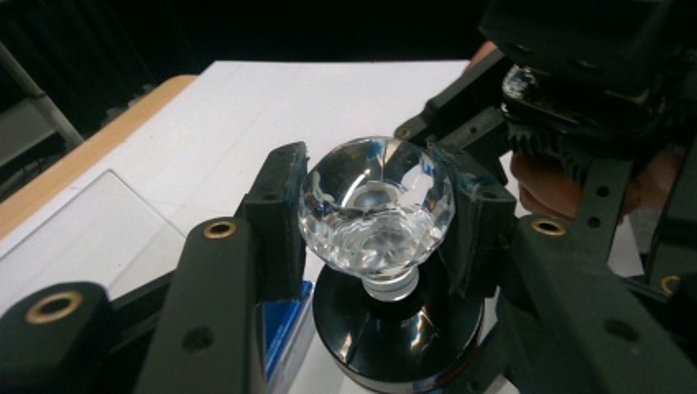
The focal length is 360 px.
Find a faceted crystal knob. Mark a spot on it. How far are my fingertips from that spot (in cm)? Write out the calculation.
Where the fingertips would meet: pixel (364, 181), depth: about 10.8 cm
Faceted crystal knob: pixel (375, 210), depth: about 8.5 cm
Ahead = object depth - fingertip depth = 8.5 - 10.8 = -2.3 cm
Right of the fingertips: about 0.2 cm
Down from the fingertips: about 0.8 cm
Distance = sqrt(ahead^2 + right^2 + down^2) = sqrt((-2.3)^2 + 0.2^2 + 0.8^2) = 2.4 cm
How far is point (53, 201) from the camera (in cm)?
35.1
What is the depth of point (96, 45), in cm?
177.3
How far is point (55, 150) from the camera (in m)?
1.57
